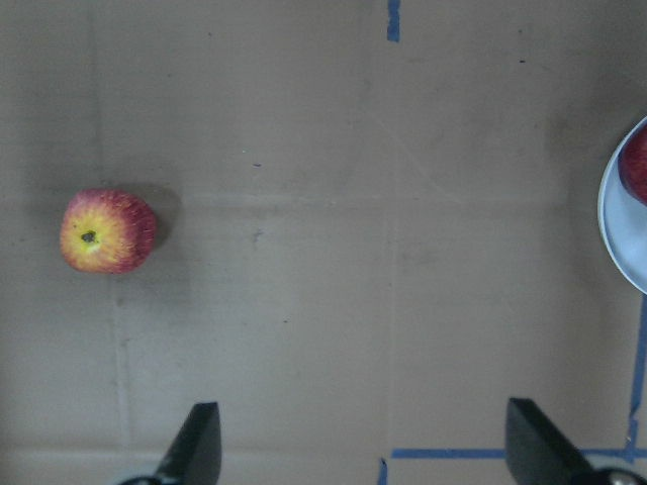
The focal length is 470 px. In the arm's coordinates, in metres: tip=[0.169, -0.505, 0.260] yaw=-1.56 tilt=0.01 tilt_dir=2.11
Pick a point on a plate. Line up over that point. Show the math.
Plate: pixel (621, 212)
Where the gripper would land: (342, 279)
Offset right in the picture: about 0.244 m
Offset up in the picture: about 0.056 m
Picture right, in the arm's axes = (cos(yaw), sin(yaw)) = (cos(-1.56), sin(-1.56)) = (0.011, -1.000)
Picture up, in the arm's axes = (-sin(yaw), cos(yaw)) = (1.000, 0.011)
Move = offset right * picture right + offset up * picture up = 0.244 * (0.011, -1.000) + 0.056 * (1.000, 0.011) = (0.059, -0.243) m
Target = tip + move = (0.169, -0.505) + (0.059, -0.243) = (0.228, -0.748) m
Distance to move = sqrt(0.059^2 + (-0.243)^2) = 0.250 m
Lined up already (within 0.02 m)? 0.250 >= 0.02, so no
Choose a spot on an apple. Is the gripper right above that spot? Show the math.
Apple: pixel (108, 226)
Where the gripper would land: (342, 279)
Offset right in the picture: about -0.175 m
Offset up in the picture: about 0.055 m
Picture right, in the arm's axes = (cos(yaw), sin(yaw)) = (cos(-1.56), sin(-1.56)) = (0.011, -1.000)
Picture up, in the arm's axes = (-sin(yaw), cos(yaw)) = (1.000, 0.011)
Move = offset right * picture right + offset up * picture up = -0.175 * (0.011, -1.000) + 0.055 * (1.000, 0.011) = (0.053, 0.176) m
Target = tip + move = (0.169, -0.505) + (0.053, 0.176) = (0.222, -0.329) m
Distance to move = sqrt(0.053^2 + 0.176^2) = 0.184 m
Lined up (within 0.02 m)? 0.184 >= 0.02, so no
